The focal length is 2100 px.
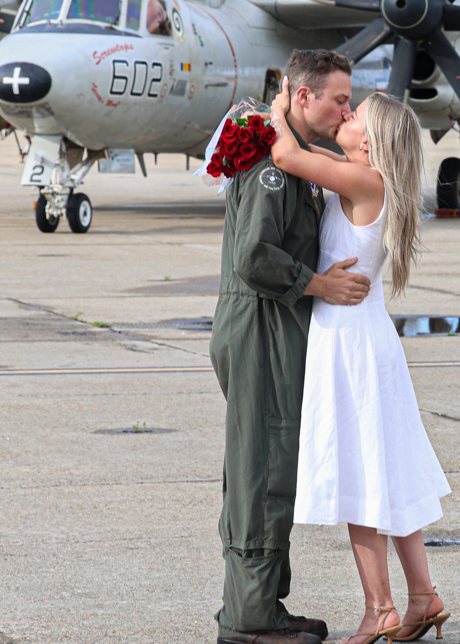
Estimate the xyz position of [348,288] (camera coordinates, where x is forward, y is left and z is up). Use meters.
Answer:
(6.69, -0.38, 0.11)

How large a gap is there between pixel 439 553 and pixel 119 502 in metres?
1.86

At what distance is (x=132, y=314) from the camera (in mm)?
22002

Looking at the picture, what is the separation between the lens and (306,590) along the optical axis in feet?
25.8

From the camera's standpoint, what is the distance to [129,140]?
3844cm

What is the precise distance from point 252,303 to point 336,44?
42.7 meters

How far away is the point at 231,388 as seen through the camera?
673cm

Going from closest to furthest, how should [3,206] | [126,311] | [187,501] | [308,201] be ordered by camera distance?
[308,201] → [187,501] → [126,311] → [3,206]

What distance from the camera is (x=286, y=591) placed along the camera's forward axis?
7.00 metres

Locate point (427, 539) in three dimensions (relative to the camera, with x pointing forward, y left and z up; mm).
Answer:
(9085, -854, -940)

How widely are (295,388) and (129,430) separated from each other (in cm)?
618

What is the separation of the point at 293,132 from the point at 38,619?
6.16ft

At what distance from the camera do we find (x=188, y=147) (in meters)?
42.4

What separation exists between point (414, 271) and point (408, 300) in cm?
537

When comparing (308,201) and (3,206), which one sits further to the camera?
(3,206)

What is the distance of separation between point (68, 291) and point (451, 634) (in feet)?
60.7

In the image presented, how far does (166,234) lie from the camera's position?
37.9 meters

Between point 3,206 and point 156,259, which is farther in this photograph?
point 3,206

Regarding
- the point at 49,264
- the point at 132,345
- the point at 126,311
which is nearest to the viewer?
the point at 132,345

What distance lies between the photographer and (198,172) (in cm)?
731

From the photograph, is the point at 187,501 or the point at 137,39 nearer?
the point at 187,501

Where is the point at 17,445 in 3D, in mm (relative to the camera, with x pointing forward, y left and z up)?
(12002, 1212, -701)

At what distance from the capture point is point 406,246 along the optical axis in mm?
6851
